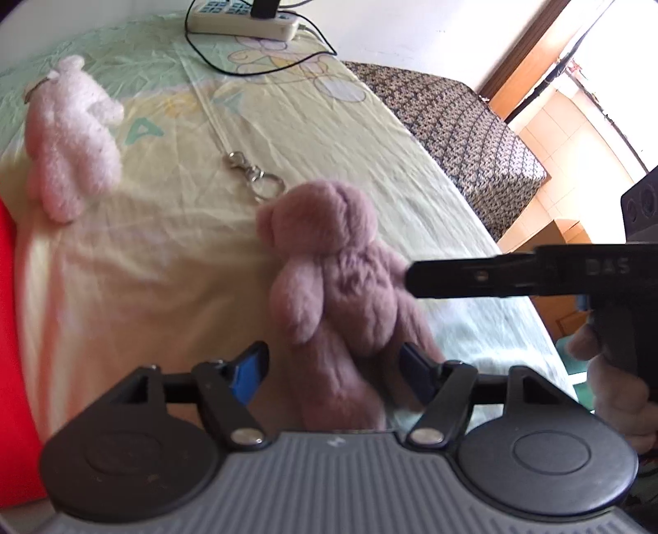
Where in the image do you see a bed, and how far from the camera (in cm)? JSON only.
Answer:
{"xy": [337, 136], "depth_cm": 27.7}

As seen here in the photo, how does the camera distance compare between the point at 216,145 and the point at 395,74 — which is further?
the point at 395,74

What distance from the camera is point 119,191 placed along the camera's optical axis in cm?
17.4

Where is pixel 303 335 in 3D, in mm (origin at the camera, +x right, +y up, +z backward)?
(-17, -29, -136)

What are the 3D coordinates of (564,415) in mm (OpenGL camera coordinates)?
(58, -37, -56)

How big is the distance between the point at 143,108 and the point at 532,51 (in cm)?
129.2

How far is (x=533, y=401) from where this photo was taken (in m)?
0.074

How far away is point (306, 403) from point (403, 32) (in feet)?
2.856

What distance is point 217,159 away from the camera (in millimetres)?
216

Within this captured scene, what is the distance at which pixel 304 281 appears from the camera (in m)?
0.144

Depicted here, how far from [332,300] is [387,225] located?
11.4cm

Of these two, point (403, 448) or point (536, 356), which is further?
point (536, 356)

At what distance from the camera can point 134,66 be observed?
9.36 inches

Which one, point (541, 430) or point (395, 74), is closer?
point (541, 430)

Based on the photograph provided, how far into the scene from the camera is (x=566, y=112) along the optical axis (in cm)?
156.8

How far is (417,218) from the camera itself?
0.260 metres

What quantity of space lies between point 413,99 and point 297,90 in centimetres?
48.7

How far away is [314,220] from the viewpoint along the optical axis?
0.505 feet
